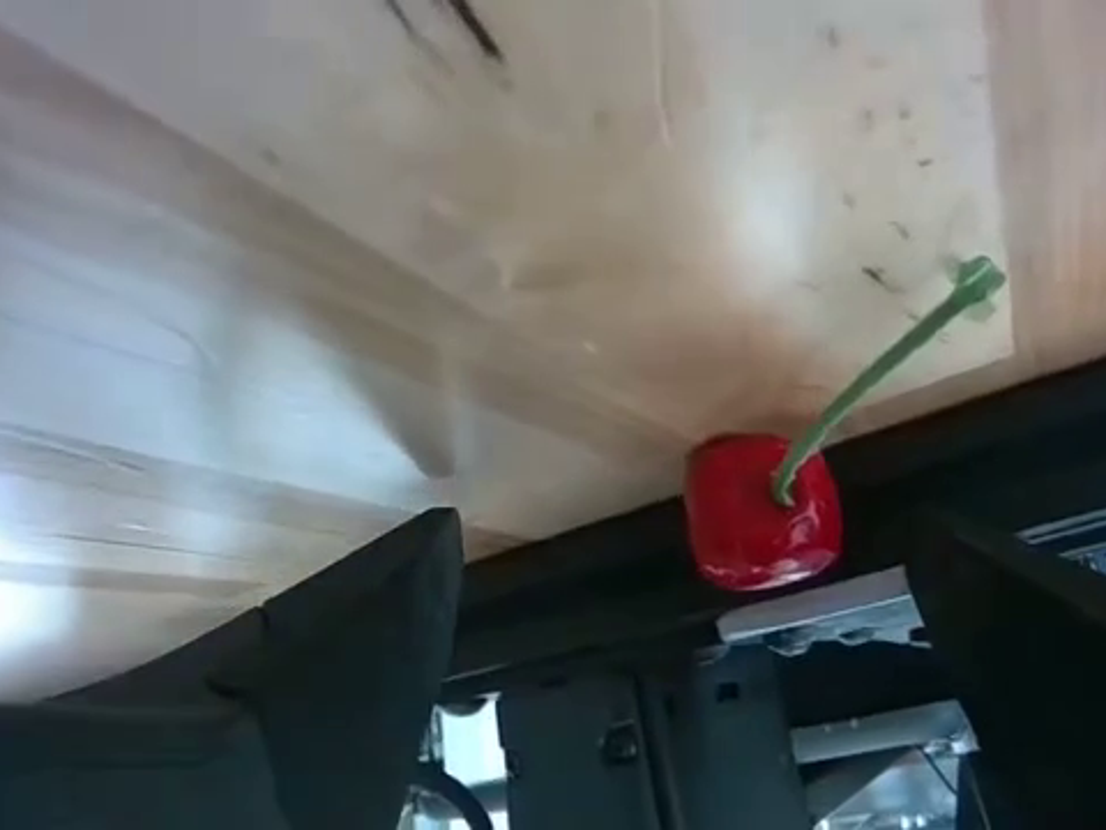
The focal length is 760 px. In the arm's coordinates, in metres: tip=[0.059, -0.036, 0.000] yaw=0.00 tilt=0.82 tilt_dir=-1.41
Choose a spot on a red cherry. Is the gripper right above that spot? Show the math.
Red cherry: at (761, 510)
Going straight down, the gripper lands at: (709, 537)
Offset right in the image ≈ 0.007 m
Offset up in the image ≈ 0.009 m
Image right, in the arm's axes = (cos(yaw), sin(yaw)) = (cos(0.00), sin(0.00)) = (1.000, 0.000)
Image up, in the arm's axes = (-sin(yaw), cos(yaw)) = (0.000, 1.000)
Move = offset right * image right + offset up * image up = 0.007 * (1.000, 0.000) + 0.009 * (0.000, 1.000) = (0.007, 0.009) m
New position = tip + move = (0.059, -0.036) + (0.007, 0.009) = (0.066, -0.027) m
Distance to move = sqrt(0.007^2 + 0.009^2) = 0.011 m
Lined up (within 0.02 m)? 0.011 < 0.02, so yes
